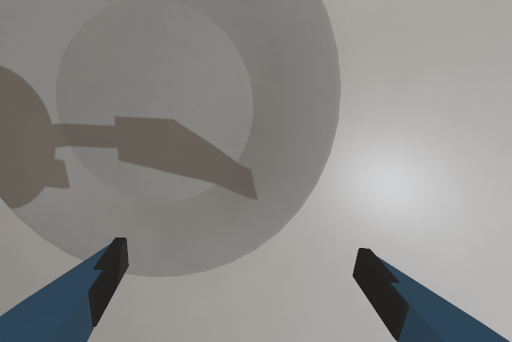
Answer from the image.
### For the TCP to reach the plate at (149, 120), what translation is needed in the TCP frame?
Left: 5.3 centimetres, up: 5.0 centimetres, forward: 6.4 centimetres.

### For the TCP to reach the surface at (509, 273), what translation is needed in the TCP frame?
Right: 19.5 centimetres, down: 5.7 centimetres, forward: 6.3 centimetres.

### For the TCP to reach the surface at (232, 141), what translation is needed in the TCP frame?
Left: 0.3 centimetres, up: 3.8 centimetres, forward: 6.4 centimetres.

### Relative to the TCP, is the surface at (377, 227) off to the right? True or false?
True.

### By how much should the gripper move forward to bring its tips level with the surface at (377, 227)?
6.5 centimetres.

